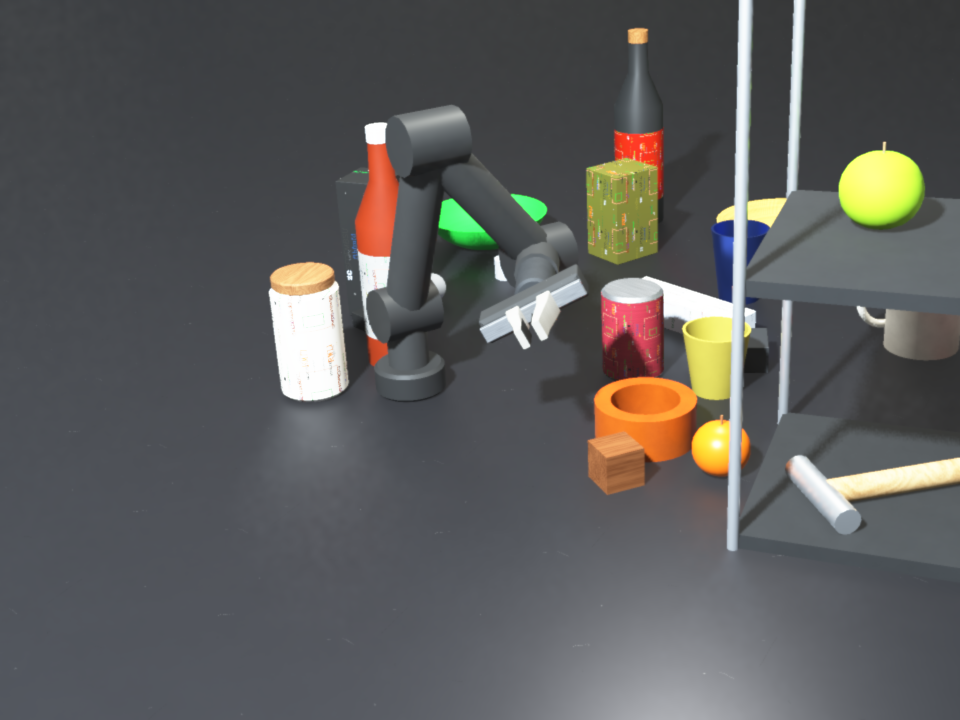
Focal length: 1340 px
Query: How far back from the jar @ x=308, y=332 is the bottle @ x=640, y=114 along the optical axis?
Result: 49 centimeters.
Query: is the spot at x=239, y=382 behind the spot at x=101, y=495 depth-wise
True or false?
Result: True.
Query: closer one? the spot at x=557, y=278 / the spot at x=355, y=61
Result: The spot at x=557, y=278.
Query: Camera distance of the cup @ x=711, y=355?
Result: 152 centimeters.
